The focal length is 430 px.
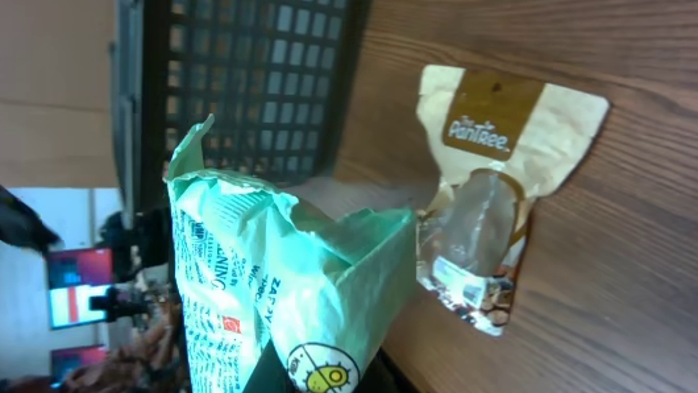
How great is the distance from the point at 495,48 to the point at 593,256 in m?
0.196

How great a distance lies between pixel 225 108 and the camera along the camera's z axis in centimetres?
48.5

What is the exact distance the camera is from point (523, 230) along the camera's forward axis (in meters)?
0.359

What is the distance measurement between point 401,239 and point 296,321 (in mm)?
28

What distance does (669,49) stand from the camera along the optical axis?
27.8 cm

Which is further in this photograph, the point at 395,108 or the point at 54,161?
the point at 54,161

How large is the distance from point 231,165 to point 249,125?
0.176 feet

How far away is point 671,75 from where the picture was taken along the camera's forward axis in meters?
0.278

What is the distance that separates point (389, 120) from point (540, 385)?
1.034 ft

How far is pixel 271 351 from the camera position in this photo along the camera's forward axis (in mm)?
82

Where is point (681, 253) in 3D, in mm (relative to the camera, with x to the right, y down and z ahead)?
(210, 36, 275)

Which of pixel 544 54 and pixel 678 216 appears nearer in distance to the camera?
pixel 678 216

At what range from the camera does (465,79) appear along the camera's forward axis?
0.361 m

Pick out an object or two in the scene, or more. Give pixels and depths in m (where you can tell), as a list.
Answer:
- black mesh basket [258,58]
- packet [261,282]: 0.088 m
- tan snack pouch [495,190]: 0.332 m

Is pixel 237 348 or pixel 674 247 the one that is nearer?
pixel 237 348

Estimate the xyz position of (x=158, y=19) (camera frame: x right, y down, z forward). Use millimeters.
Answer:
(-180, -168, 397)

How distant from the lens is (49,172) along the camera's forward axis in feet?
2.828

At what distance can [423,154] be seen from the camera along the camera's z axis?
0.470 meters
